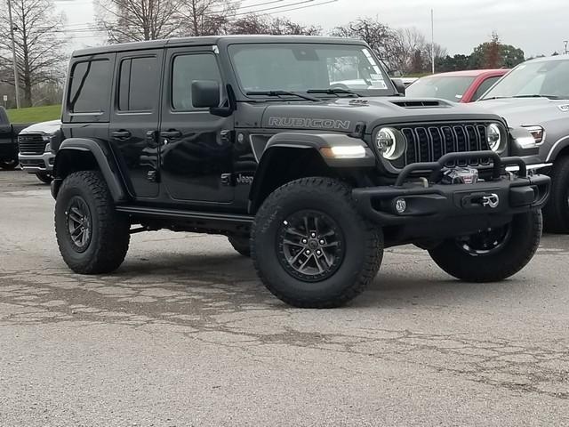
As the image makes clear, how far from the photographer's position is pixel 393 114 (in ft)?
22.5

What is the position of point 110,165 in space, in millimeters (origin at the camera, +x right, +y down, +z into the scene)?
(-1470, -410, 8570)

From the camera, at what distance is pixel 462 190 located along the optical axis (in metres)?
6.75

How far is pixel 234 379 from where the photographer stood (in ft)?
17.3

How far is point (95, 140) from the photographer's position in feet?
28.6

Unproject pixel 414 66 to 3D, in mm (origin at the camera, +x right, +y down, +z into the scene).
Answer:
(7168, -8098, 55750)

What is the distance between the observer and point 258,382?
5203 millimetres

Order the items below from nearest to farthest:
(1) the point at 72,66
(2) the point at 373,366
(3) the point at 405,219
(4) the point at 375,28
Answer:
(2) the point at 373,366
(3) the point at 405,219
(1) the point at 72,66
(4) the point at 375,28

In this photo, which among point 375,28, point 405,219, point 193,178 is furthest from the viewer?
point 375,28

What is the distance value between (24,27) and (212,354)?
77039 mm

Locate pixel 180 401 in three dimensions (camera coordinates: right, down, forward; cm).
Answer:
(-50, 91, 489)

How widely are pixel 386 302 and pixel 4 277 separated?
3626mm

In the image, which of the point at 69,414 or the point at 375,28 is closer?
the point at 69,414

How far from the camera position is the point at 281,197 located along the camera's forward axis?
692cm

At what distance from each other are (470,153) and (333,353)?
1.94m

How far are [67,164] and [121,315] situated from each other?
2.52 m

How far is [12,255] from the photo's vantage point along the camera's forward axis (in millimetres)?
10359

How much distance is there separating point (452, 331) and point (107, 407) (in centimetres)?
236

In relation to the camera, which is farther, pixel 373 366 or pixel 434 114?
pixel 434 114

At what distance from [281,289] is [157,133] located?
192 centimetres

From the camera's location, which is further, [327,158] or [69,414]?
[327,158]

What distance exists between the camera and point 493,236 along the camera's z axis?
7.93 meters

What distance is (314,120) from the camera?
6980 millimetres
